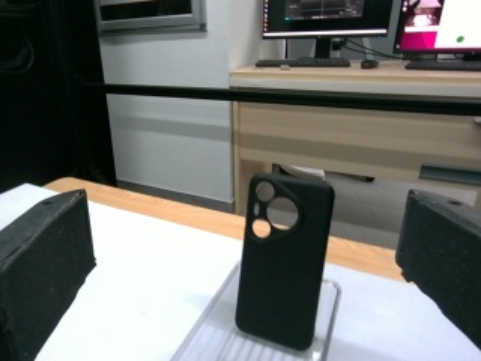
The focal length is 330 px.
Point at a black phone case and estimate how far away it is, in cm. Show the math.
Position in the image: (284, 254)
Edges: (243, 255), (321, 267)
Apparent size = √((321 - 243)² + (267 - 255)²) = 79 px
True size ≈ 7.3 cm
Depth = focal length × true size / apparent size = 330 × 7.3 / 79 = 30.5 cm
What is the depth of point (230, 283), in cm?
31.6
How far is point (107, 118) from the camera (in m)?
1.58
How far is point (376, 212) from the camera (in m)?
1.76
